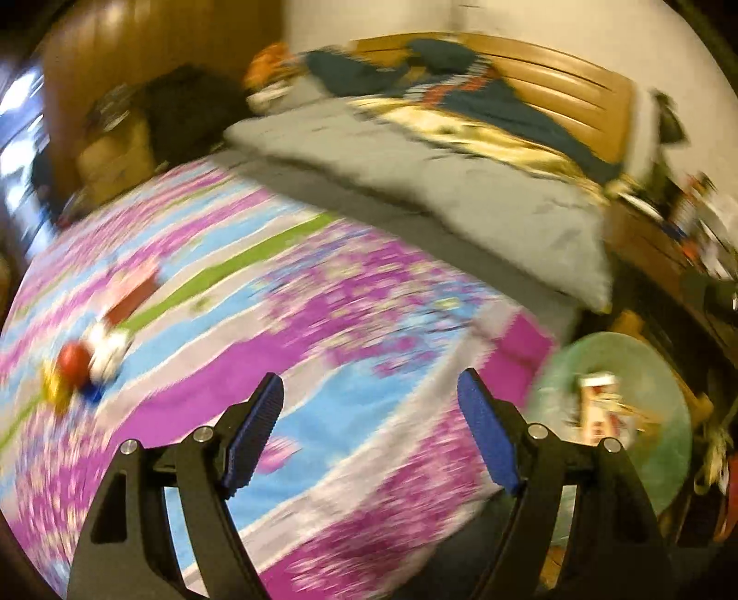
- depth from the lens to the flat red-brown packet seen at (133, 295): 342 mm
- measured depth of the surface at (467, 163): 526 mm
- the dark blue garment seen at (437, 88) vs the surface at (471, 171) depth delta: 172 mm
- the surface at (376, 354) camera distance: 311 mm
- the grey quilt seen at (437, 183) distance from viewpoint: 495 mm
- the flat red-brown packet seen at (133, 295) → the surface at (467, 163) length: 684 mm
